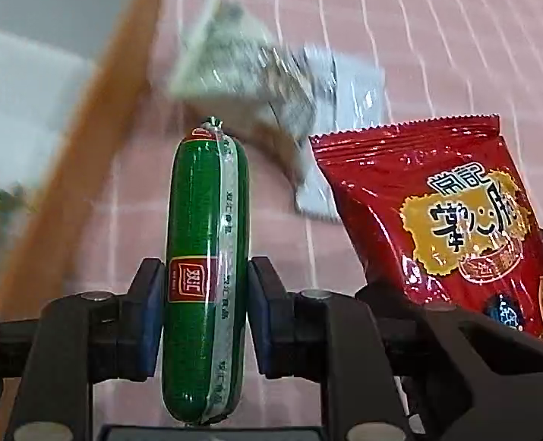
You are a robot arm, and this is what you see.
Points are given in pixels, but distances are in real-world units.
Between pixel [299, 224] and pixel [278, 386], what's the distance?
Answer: The distance is about 3.8 inches.
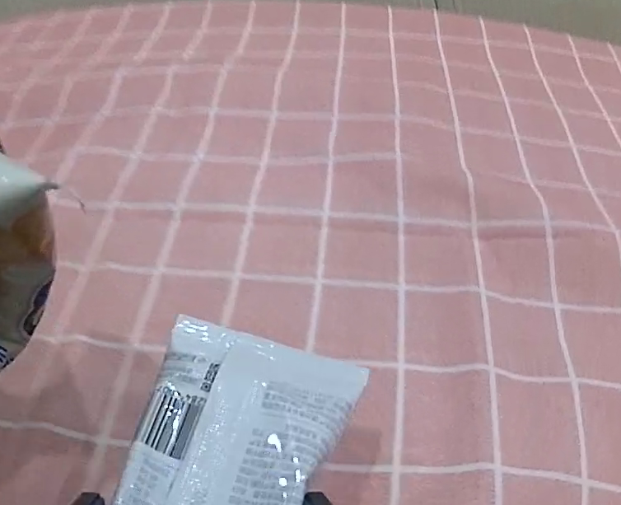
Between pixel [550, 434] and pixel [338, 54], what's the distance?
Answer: The distance is about 12.1 inches.
